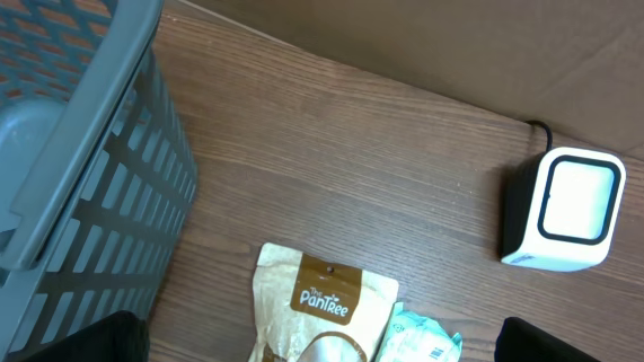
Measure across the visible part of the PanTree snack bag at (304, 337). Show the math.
Actual size: about 12.3 cm
Edges: (256, 325), (372, 356)
Size in the image = sqrt((372 - 256)^2 + (356 - 325)^2) = 120 px
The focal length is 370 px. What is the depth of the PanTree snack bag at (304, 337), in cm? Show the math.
Distance from the camera = focal length * actual size / size in the image = 370 * 12.3 / 120 = 37.9 cm
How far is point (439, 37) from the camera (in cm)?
38.5
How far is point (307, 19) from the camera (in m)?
0.42
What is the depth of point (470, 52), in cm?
38.9
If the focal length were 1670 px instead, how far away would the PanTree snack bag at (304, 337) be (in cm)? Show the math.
Distance from the camera = focal length * actual size / size in the image = 1670 * 12.3 / 120 = 171.2 cm
